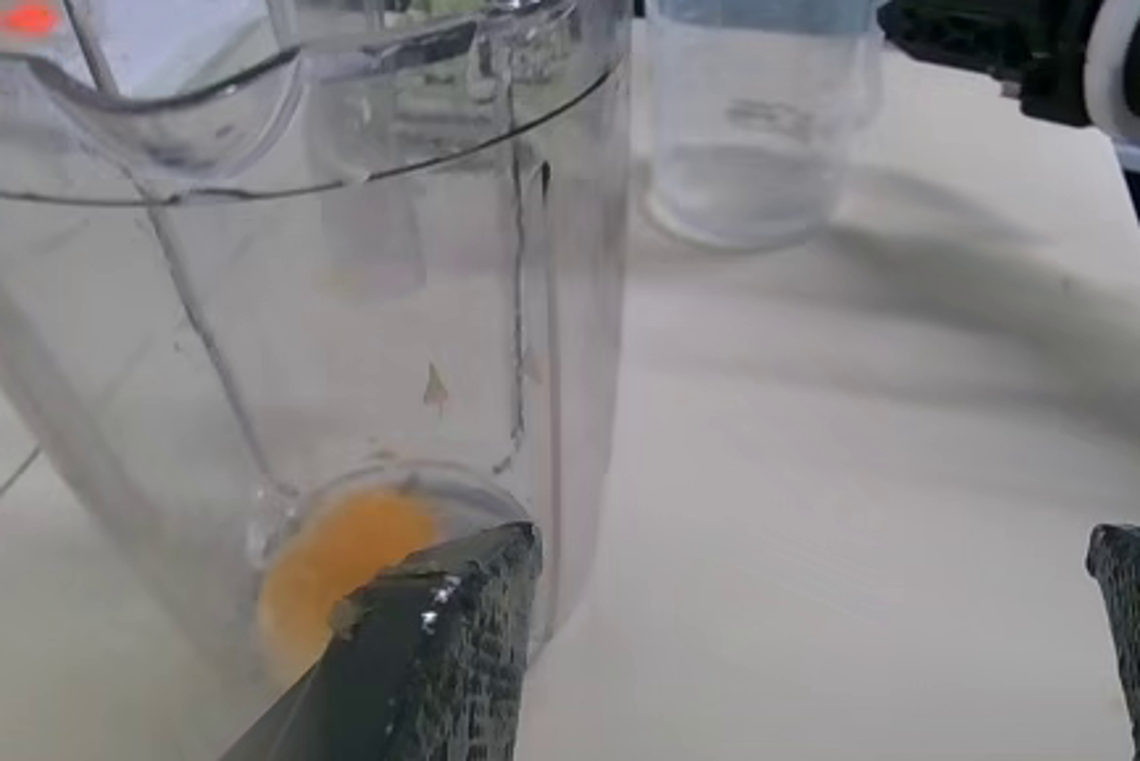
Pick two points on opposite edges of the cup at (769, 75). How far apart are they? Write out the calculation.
True size ≈ 9.5 cm
Opposite edges: (654, 75), (880, 75)
Apparent size = 880 − 654 = 226 px
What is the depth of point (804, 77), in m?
0.40
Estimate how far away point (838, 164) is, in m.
0.45
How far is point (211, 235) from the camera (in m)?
0.13
